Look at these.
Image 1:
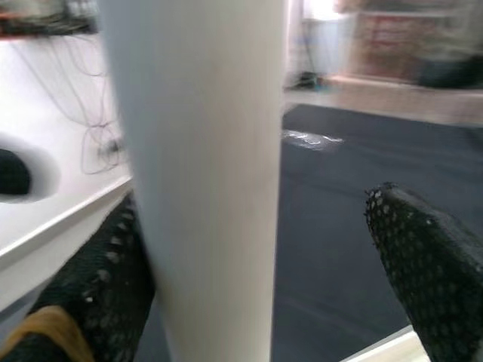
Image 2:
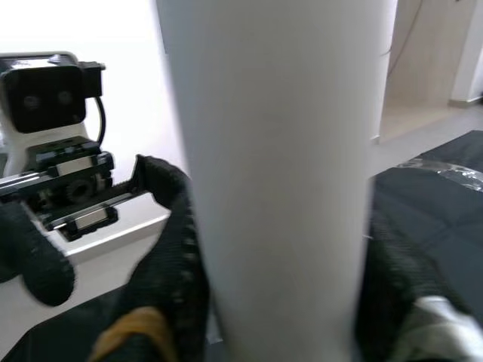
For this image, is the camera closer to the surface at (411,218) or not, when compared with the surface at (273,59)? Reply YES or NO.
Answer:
NO.
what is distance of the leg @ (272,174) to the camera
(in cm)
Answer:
5.7 centimetres.
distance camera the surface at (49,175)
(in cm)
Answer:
18.2 centimetres.
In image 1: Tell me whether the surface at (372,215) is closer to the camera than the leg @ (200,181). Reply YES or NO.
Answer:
NO.
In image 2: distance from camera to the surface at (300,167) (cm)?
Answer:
5.8 centimetres.
